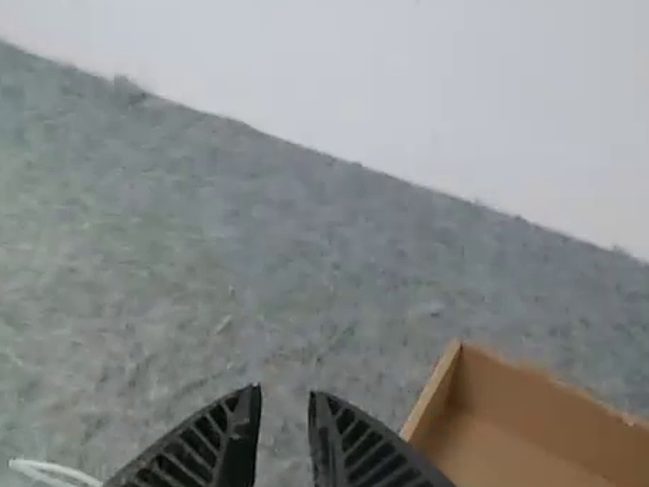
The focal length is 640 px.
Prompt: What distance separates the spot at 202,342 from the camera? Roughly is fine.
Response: ~36 centimeters

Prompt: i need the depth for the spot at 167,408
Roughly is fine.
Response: ~33 centimeters

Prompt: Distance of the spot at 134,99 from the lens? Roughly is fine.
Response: ~52 centimeters

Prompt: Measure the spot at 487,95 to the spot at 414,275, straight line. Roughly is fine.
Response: ~13 centimeters

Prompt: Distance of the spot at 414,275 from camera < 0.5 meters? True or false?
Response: true

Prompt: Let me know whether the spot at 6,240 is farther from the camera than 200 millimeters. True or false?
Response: true

